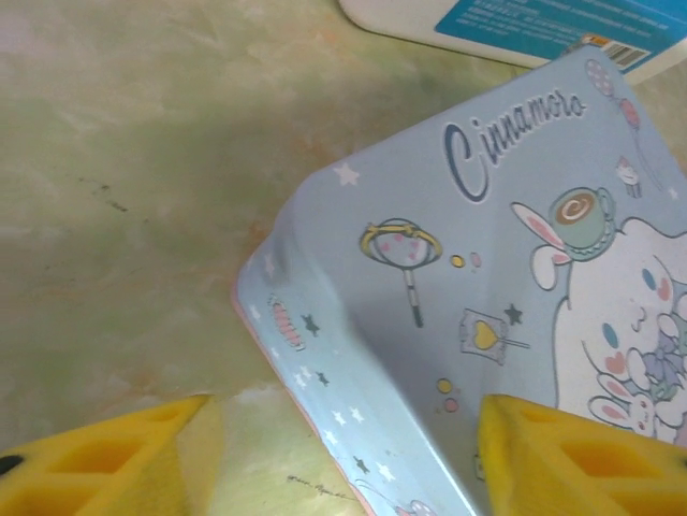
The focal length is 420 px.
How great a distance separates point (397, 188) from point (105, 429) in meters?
0.079

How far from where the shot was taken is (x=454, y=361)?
9.7 centimetres

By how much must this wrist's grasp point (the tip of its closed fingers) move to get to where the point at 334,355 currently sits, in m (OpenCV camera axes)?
(-0.003, -0.007, 0.004)

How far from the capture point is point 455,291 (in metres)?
0.103

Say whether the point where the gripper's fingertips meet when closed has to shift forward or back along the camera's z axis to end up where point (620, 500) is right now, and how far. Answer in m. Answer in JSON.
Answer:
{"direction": "back", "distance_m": 0.038}

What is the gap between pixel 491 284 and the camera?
0.109m

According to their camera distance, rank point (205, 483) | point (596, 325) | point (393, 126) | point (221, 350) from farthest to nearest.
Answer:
point (393, 126), point (221, 350), point (596, 325), point (205, 483)

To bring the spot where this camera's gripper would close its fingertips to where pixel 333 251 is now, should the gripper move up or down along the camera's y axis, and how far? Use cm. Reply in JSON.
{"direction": "up", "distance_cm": 3.1}

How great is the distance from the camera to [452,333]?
0.099 m

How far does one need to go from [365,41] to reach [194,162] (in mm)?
122

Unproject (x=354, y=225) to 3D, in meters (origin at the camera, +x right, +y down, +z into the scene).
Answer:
(0.003, -0.007, 0.095)

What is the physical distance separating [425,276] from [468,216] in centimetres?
2.4

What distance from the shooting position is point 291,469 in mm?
146

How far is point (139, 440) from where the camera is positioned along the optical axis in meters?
0.071

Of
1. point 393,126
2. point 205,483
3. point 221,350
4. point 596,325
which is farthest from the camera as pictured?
point 393,126

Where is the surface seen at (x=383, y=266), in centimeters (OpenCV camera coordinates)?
(0.9, 0.2, 9.6)

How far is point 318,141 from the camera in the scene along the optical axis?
0.191 meters

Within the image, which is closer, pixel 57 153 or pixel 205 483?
pixel 205 483

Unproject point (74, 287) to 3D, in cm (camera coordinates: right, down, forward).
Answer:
(-8.5, 0.9, 13.2)

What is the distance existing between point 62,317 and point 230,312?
0.051 meters

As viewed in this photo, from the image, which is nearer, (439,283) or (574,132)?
(439,283)

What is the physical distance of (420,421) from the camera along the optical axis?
0.088 meters

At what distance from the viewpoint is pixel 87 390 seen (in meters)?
0.126

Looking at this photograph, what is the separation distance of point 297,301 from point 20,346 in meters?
0.087

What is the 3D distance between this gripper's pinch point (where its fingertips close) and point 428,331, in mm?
22

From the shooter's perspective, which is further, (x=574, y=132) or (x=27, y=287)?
(x=574, y=132)

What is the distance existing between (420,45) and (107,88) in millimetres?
170
